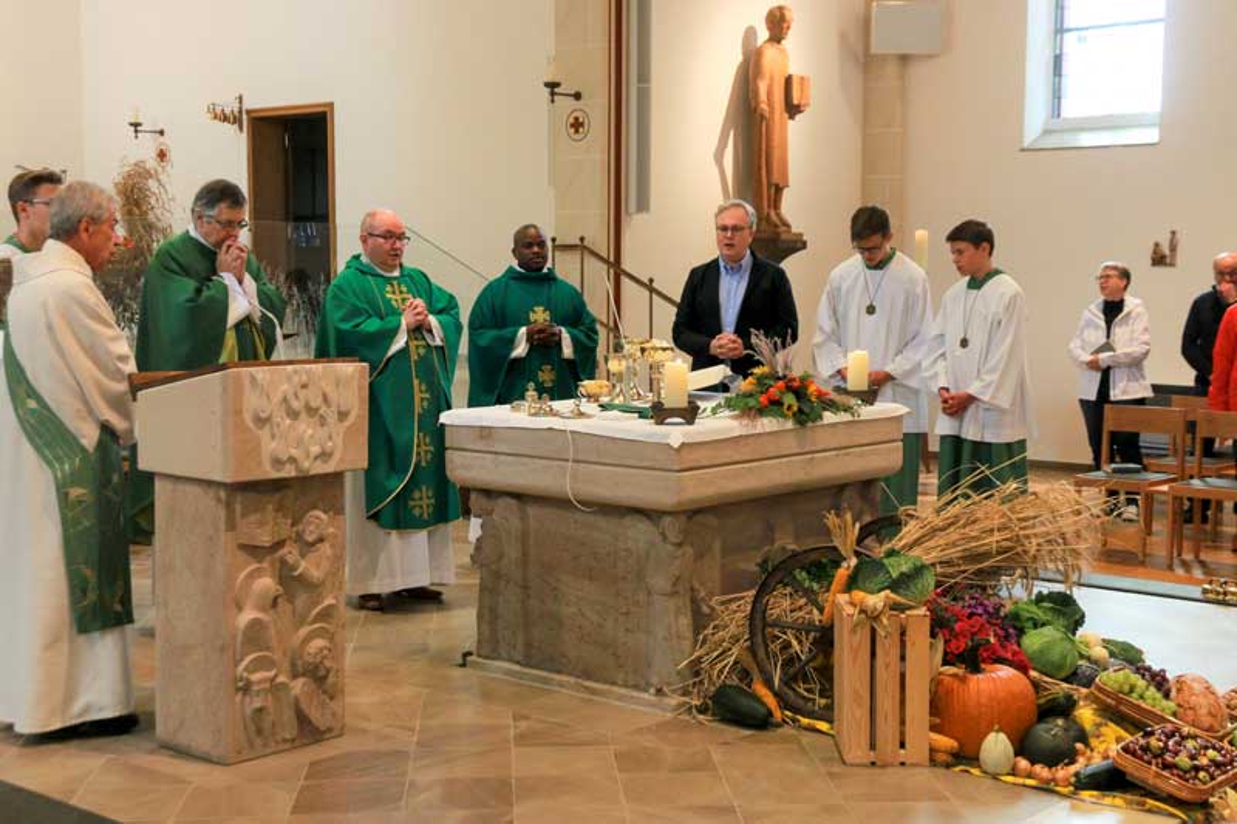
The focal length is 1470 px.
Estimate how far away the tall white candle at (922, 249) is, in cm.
867.2
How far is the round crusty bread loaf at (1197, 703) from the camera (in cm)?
444.1
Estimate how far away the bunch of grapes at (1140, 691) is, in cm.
454.7
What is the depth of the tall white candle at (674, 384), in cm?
491.0
